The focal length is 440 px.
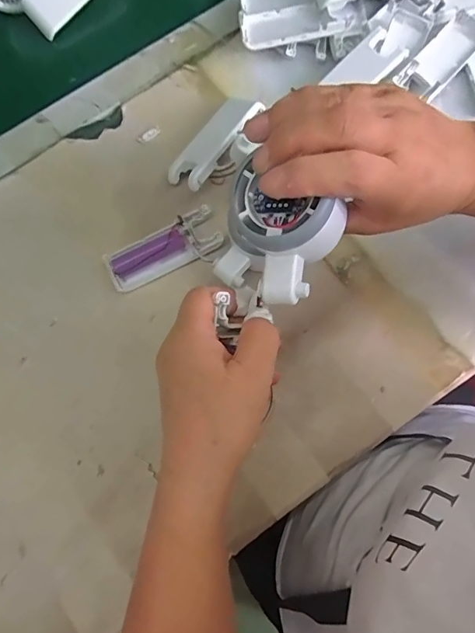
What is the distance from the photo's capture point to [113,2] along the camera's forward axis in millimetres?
517

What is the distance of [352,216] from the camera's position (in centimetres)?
27.7

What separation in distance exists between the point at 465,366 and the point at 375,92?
23.6cm

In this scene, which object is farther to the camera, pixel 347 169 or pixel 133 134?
pixel 133 134

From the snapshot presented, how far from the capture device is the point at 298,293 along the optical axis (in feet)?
0.857

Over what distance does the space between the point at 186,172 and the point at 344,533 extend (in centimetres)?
35.4

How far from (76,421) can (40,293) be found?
0.125m

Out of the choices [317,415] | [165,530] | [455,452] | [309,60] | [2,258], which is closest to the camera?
[165,530]

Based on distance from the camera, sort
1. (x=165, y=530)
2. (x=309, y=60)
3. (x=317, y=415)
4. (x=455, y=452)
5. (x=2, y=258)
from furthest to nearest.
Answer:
(x=309, y=60) → (x=2, y=258) → (x=317, y=415) → (x=455, y=452) → (x=165, y=530)

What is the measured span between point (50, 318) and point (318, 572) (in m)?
0.329

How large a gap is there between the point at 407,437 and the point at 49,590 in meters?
0.337

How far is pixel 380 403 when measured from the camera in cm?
37.2

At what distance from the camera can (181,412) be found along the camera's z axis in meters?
0.225

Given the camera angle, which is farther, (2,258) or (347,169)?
(2,258)

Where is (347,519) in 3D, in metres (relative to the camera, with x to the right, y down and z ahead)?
(0.096, 0.179, 0.369)

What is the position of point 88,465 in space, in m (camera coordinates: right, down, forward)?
(-0.124, 0.125, 0.351)

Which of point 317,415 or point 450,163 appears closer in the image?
point 450,163

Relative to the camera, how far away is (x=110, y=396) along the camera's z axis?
1.212 feet

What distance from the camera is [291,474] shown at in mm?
353

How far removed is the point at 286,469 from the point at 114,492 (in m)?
0.142

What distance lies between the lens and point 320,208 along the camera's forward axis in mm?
242

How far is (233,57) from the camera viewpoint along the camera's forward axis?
471 millimetres

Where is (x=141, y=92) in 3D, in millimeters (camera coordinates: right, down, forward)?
(-95, -217, 468)
